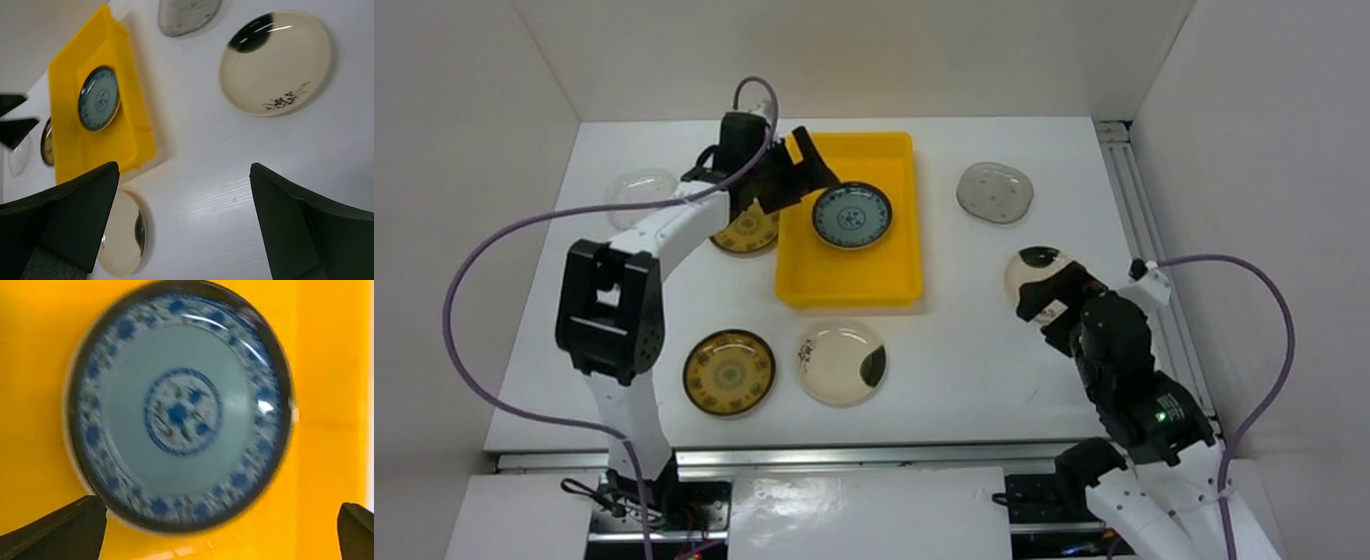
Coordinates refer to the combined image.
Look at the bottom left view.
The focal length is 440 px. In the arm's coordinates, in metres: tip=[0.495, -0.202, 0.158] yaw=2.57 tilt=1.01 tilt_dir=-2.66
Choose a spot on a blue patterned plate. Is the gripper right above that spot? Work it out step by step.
Blue patterned plate: pixel (178, 403)
Spot straight below the gripper: (102, 480)
Offset right in the picture ≈ 0.050 m
Offset up in the picture ≈ 0.045 m
Picture right, in the arm's axes = (cos(yaw), sin(yaw)) = (cos(2.57), sin(2.57)) = (-0.841, 0.541)
Picture up, in the arm's axes = (-sin(yaw), cos(yaw)) = (-0.541, -0.841)
Move = offset right * picture right + offset up * picture up = 0.050 * (-0.841, 0.541) + 0.045 * (-0.541, -0.841) = (-0.066, -0.011) m
Target = tip + move = (0.495, -0.202) + (-0.066, -0.011) = (0.429, -0.213) m
Length of the move = sqrt((-0.066)^2 + (-0.011)^2) = 0.067 m
Lined up (within 0.02 m)? 0.067 >= 0.02, so no
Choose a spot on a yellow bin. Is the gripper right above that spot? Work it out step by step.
Yellow bin: pixel (325, 356)
Spot straight below the gripper: (102, 480)
Offset right in the picture ≈ 0.159 m
Offset up in the picture ≈ 0.083 m
Picture right, in the arm's axes = (cos(yaw), sin(yaw)) = (cos(2.57), sin(2.57)) = (-0.841, 0.541)
Picture up, in the arm's axes = (-sin(yaw), cos(yaw)) = (-0.541, -0.841)
Move = offset right * picture right + offset up * picture up = 0.159 * (-0.841, 0.541) + 0.083 * (-0.541, -0.841) = (-0.179, 0.016) m
Target = tip + move = (0.495, -0.202) + (-0.179, 0.016) = (0.316, -0.186) m
Length of the move = sqrt((-0.179)^2 + 0.016^2) = 0.180 m
Lined up (within 0.02 m)? 0.180 >= 0.02, so no
